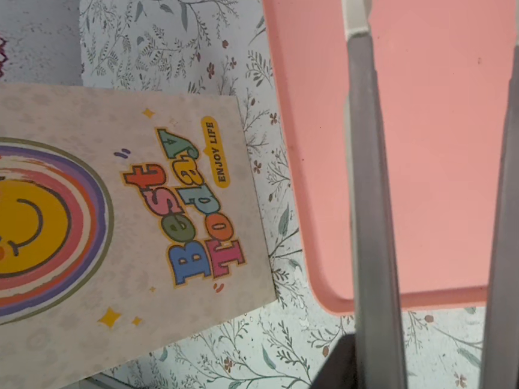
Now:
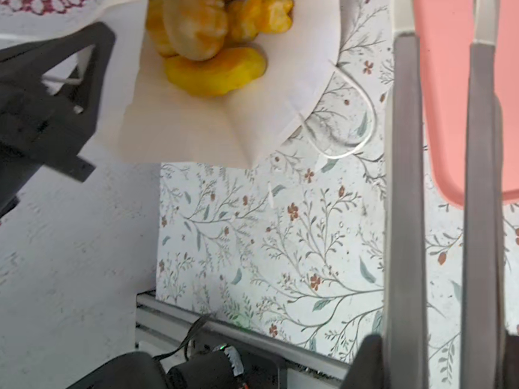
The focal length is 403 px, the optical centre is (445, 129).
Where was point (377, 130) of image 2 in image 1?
[267, 227]
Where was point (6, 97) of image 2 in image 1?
moved
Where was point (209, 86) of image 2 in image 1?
hidden
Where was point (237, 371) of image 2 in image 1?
out of view
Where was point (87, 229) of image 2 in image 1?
hidden
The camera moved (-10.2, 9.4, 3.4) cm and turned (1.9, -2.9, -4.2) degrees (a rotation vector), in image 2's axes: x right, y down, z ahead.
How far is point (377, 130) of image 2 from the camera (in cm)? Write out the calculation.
Same point in image 1: (267, 227)
Lens distortion: small, but non-square pixels can throw off triangulation
Estimated depth ≈ 38.3 cm
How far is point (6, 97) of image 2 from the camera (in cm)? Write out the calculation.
Same point in image 1: it moved, so can't triangulate
Estimated depth ≈ 24.4 cm
